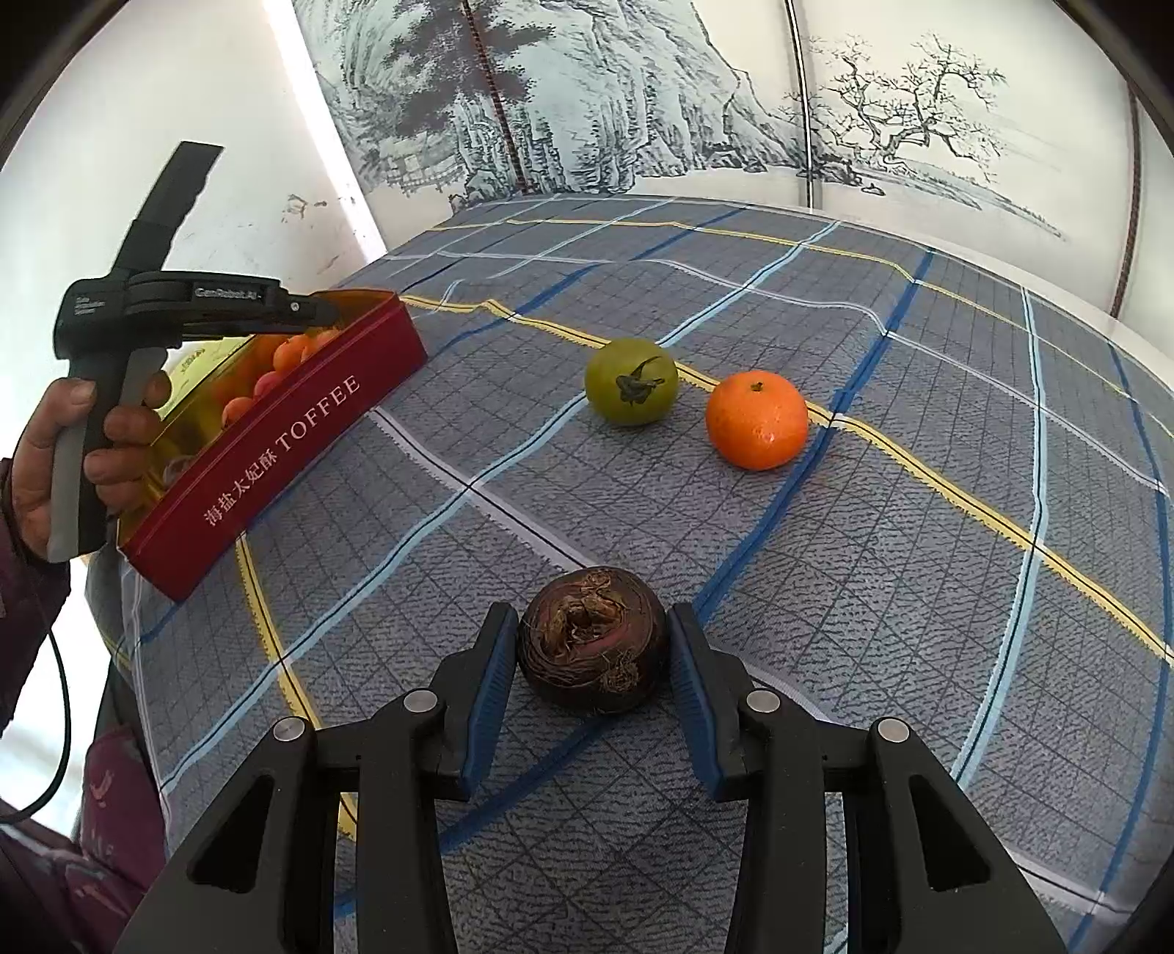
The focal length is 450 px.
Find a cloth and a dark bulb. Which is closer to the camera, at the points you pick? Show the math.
Cloth: at (881, 514), depth ≈ 13.5 cm
Dark bulb: at (593, 639), depth ≈ 10.7 cm
Depths: 10.7 < 13.5
Answer: dark bulb
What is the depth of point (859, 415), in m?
0.166
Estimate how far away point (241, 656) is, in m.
0.146
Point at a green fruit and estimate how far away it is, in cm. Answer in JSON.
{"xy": [632, 382], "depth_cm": 16.6}
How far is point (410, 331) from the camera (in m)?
0.252
